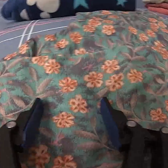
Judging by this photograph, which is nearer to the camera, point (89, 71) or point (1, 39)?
point (89, 71)

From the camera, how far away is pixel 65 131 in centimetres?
9.8

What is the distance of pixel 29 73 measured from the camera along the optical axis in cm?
12.9

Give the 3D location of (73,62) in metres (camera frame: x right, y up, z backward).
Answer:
(-0.012, 0.025, -0.141)

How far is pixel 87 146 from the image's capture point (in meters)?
0.091

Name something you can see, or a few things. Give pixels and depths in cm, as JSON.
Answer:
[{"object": "floral garment", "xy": [114, 69], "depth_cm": 13.5}]

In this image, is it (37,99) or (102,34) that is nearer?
(37,99)

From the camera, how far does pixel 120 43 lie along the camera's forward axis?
160 millimetres

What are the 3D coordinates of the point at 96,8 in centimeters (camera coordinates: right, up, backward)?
(3.0, 16.7, -23.6)

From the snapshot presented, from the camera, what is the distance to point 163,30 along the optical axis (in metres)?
0.194

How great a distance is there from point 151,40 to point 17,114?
0.212 metres

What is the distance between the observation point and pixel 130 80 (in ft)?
0.410

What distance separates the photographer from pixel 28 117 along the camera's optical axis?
0.265ft

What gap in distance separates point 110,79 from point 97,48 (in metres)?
0.050

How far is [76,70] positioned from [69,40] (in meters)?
0.051

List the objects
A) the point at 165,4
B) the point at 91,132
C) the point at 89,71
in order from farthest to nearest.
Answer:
the point at 165,4, the point at 89,71, the point at 91,132

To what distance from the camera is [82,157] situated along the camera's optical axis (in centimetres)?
8.6

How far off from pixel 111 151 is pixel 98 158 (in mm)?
11
